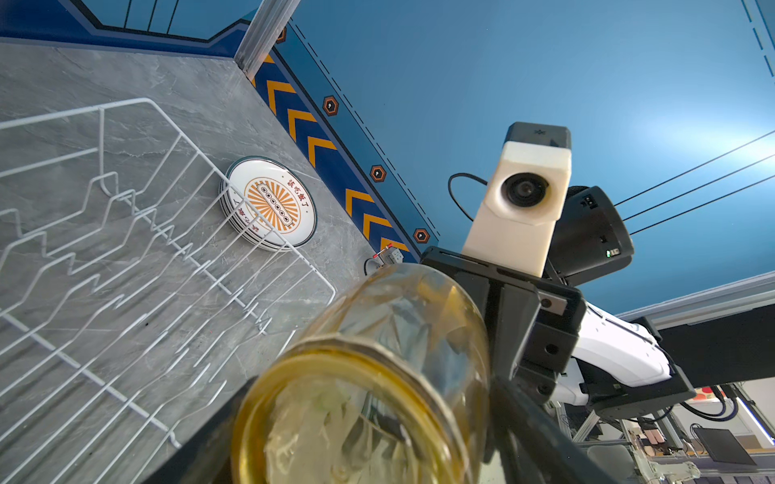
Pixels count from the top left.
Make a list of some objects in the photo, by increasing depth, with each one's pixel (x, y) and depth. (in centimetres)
white wire dish rack: [132, 309], 32.0 cm
white plate: [269, 188], 51.6 cm

